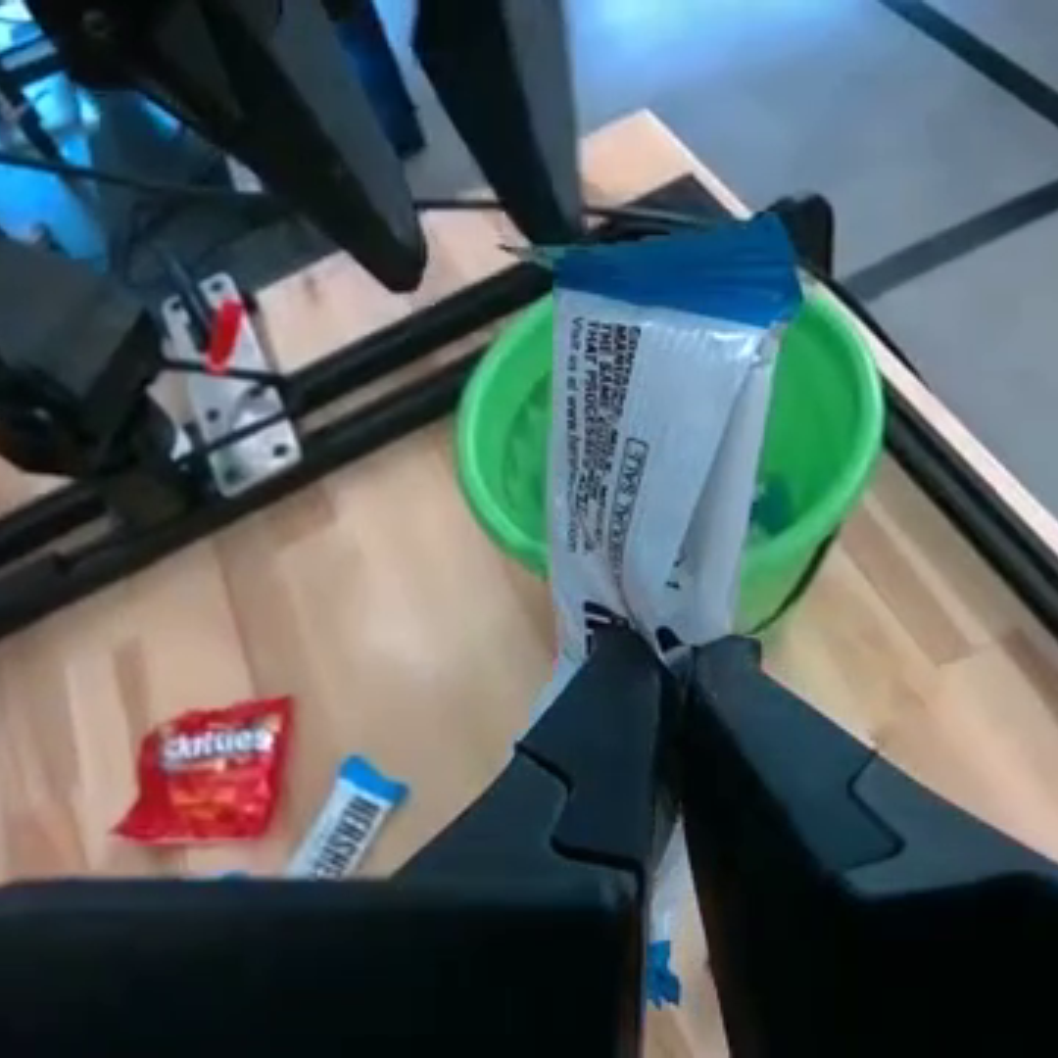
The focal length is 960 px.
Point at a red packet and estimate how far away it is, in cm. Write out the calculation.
Pixel: (210, 753)
Endpoints: (202, 712), (202, 841)
Apparent span = 841 - 712 = 129 px
Physical span: about 6.5 cm
Distance from the camera = focal length * physical span / apparent span = 960 * 6.5 / 129 = 48.4 cm
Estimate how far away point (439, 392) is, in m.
0.57
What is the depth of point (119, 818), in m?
0.47
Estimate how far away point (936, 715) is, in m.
0.42
